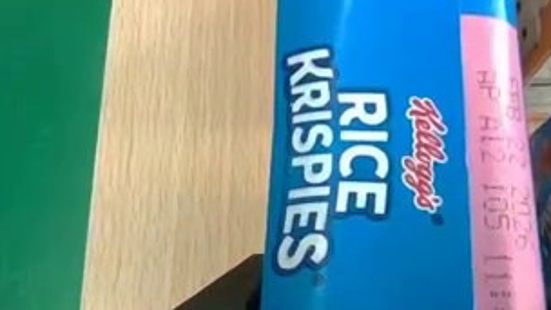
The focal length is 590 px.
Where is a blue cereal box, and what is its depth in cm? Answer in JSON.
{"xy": [403, 298], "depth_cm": 8.0}
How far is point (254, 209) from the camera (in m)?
0.207
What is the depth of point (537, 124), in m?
0.222
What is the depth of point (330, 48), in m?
0.092
